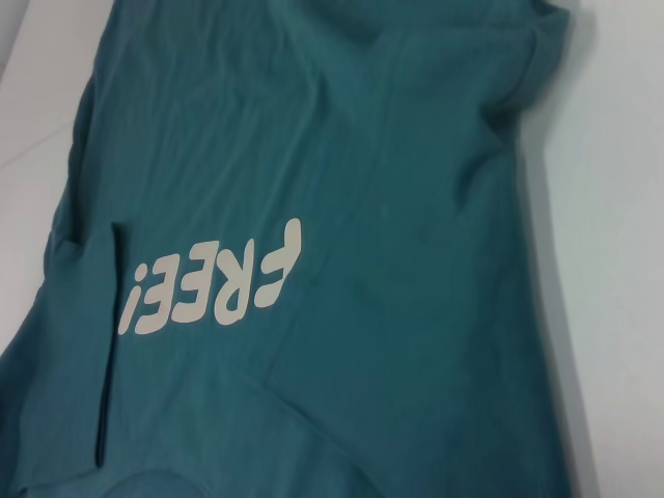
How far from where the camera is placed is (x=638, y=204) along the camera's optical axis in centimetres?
23.3

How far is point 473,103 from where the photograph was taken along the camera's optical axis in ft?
0.948

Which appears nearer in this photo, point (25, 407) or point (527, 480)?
point (527, 480)

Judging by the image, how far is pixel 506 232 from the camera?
25.6 cm

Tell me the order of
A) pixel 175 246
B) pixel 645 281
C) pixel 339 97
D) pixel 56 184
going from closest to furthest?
pixel 645 281
pixel 339 97
pixel 175 246
pixel 56 184

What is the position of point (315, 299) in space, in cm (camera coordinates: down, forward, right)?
(2.4, 31.7, -1.1)

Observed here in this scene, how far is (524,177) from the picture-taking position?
26.4 centimetres

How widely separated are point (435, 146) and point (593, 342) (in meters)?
0.115

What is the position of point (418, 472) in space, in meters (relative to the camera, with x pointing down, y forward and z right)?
(0.086, 0.247, 0.031)

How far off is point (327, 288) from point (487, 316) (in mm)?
91

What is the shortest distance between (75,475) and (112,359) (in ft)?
0.247

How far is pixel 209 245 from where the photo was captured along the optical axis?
0.401 m

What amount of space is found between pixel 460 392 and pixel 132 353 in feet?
0.813

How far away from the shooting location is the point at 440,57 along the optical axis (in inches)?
12.37

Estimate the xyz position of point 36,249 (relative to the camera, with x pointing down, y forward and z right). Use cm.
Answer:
(-0.3, 60.7, -28.8)

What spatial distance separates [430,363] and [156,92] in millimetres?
385

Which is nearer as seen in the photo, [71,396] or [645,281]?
[645,281]

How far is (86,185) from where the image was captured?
0.560 metres

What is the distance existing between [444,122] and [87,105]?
44.0cm

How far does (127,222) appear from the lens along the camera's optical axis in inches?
19.23

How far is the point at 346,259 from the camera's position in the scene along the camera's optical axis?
0.313 meters

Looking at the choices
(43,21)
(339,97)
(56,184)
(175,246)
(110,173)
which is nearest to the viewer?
(339,97)

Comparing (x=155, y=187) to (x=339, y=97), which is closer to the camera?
(x=339, y=97)
